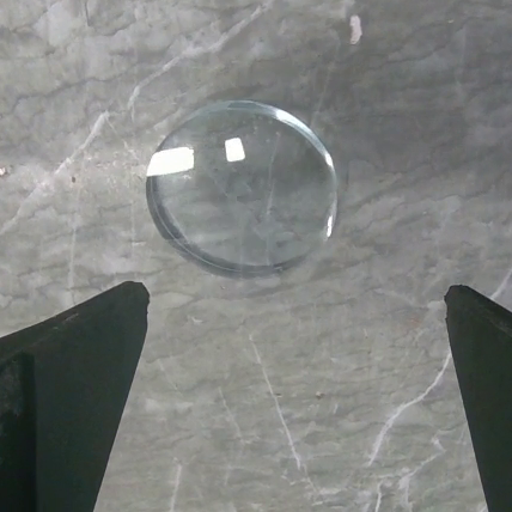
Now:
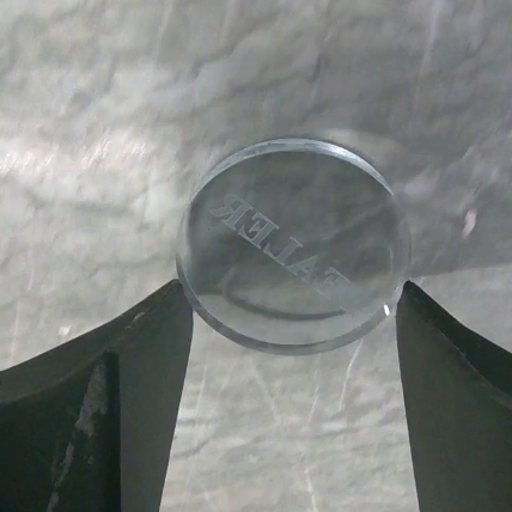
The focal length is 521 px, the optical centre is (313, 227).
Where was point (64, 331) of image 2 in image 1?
[0, 172]
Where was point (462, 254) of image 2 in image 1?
[355, 67]
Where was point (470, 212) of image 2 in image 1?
[353, 16]
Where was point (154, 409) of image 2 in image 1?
on the gripper
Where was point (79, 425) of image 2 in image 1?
on the gripper
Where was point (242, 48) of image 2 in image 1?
out of view
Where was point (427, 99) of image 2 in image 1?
out of view
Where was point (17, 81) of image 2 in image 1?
out of view
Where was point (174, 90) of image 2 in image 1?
out of view
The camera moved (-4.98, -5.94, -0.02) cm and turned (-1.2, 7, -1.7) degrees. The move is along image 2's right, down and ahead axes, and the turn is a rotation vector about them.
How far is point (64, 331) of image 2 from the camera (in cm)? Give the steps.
In image 1: (0, 172)
Lens distortion: small
With the camera's turn undone = (0, 172) rotated by (1.2, -7, 1.7) degrees = (-93, 144)
Shift in y = 144 - 331 = -187 px
Pixels from centre = 144 - 227 = -83 px
Depth = (focal length · move down - pixels from centre · move ahead) / shift = (521 · (-5.94) - (-83) · (-0.02)) / (-187) = (-3094.74 - 1.66) / (-187) = -3096.4 / (-187) = 16.6 cm
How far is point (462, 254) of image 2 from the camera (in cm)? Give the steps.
In image 1: (355, 67)
Lens distortion: small
With the camera's turn undone = (355, 67) rotated by (1.2, -7, 1.7) degrees = (296, 56)
Shift in y = 56 - 254 = -198 px
Pixels from centre = 56 - 227 = -171 px
Depth = (focal length · move down - pixels from centre · move ahead) / shift = (521 · (-5.94) - (-171) · (-0.02)) / (-198) = (-3094.74 - 3.42) / (-198) = -3098.16 / (-198) = 15.6 cm
